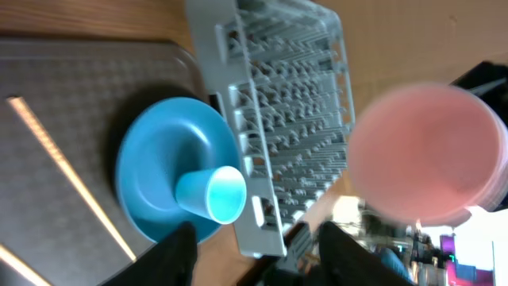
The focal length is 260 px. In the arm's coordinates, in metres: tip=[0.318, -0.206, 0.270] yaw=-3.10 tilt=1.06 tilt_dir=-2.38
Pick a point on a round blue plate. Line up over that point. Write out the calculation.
Round blue plate: at (178, 139)
Going straight down, the gripper lands at: (38, 199)
Error right in the image: about 0.160 m
Error up in the image: about 0.083 m
Image right, in the arm's axes = (cos(yaw), sin(yaw)) = (cos(-3.10), sin(-3.10)) = (-0.999, -0.042)
Image up, in the arm's axes = (-sin(yaw), cos(yaw)) = (0.042, -0.999)
Move = error right * image right + error up * image up = 0.160 * (-0.999, -0.042) + 0.083 * (0.042, -0.999) = (-0.156, -0.090) m
Target = tip + move = (0.318, -0.206) + (-0.156, -0.090) = (0.162, -0.296) m
Distance to move = sqrt((-0.156)^2 + (-0.090)^2) = 0.180 m
Lined up to begin with (within 0.02 m)? 0.180 >= 0.02, so no
